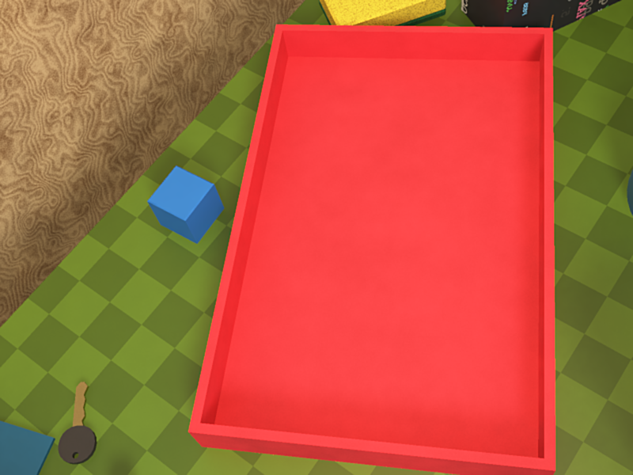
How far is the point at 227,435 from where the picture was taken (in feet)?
1.49

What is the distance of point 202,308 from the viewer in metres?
0.53

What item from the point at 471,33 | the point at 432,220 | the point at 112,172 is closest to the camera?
the point at 432,220

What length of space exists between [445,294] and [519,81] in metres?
0.18

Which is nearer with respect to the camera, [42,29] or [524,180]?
[524,180]

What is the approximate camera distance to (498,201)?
21.35 inches

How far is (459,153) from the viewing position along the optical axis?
1.855 feet

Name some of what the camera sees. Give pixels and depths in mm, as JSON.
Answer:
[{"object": "key", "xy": [77, 433], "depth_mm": 497}, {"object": "block", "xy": [186, 204], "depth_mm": 536}, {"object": "tray", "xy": [392, 256], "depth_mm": 532}]

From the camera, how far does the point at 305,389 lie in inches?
19.41

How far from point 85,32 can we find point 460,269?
0.42 m

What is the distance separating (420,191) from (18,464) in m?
0.31

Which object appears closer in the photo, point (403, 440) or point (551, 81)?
point (403, 440)

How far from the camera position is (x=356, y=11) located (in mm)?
615

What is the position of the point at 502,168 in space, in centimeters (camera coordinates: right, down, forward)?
(12.9, -4.8, 55.5)

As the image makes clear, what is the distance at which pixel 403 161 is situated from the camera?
56.8cm

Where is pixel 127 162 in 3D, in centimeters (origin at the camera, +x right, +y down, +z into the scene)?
(-20.3, -8.1, 86.1)

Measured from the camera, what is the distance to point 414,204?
54.9 cm

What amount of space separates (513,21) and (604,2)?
0.281 feet
